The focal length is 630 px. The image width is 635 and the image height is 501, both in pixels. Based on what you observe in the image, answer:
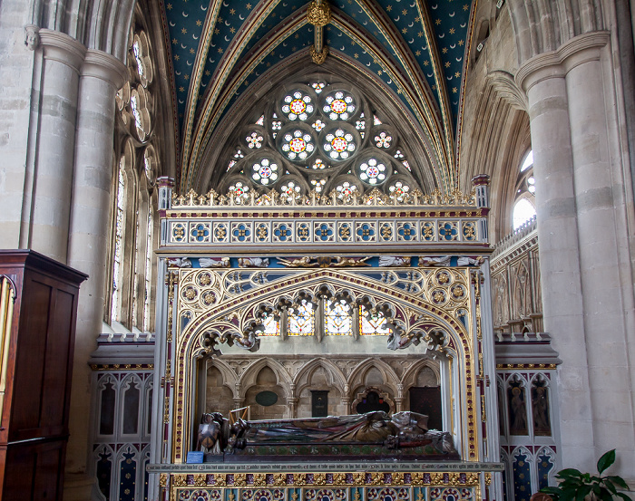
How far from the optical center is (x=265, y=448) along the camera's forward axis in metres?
6.93

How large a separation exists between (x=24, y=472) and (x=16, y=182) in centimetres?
337

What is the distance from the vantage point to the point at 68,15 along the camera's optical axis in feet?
26.5

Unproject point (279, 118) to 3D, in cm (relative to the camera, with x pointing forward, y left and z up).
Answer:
(1852, 111, 389)

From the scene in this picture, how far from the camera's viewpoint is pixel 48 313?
246 inches

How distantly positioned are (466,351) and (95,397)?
4.31m

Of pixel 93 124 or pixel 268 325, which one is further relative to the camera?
pixel 268 325

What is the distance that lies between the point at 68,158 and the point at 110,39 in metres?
1.85

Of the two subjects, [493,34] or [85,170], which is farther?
[493,34]

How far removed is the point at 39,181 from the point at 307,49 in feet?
39.0

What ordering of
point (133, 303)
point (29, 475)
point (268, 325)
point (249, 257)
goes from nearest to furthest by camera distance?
point (29, 475) → point (249, 257) → point (133, 303) → point (268, 325)

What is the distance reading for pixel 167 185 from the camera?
7.23 metres

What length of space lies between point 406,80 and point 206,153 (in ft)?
18.9

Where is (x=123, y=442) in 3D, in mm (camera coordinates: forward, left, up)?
(7246, 2226, -2210)

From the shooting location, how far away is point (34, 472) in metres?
5.92

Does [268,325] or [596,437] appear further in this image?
[268,325]

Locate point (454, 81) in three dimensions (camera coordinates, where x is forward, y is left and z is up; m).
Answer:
(15.87, -3.44, 4.27)

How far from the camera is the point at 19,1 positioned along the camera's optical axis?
7.80 m

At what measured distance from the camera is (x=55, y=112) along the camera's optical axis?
7.76 metres

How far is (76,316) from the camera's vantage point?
7.24 meters

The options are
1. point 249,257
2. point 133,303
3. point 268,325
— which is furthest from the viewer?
point 268,325

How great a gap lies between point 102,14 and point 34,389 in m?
5.12

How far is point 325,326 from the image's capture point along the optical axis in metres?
16.3
